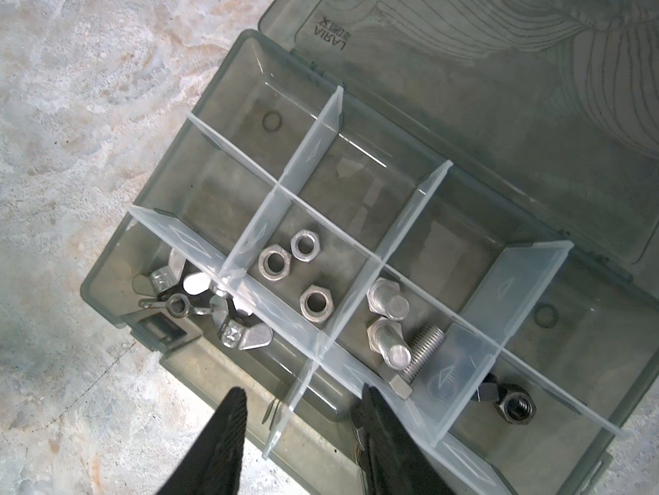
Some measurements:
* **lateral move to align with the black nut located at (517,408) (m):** right by 0.15
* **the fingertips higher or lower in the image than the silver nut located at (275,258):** lower
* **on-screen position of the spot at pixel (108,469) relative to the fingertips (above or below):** below
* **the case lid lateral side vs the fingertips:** right
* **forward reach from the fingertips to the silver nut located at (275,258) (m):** 0.13
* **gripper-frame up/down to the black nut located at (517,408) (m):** down by 0.09
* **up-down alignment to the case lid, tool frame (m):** up by 0.09
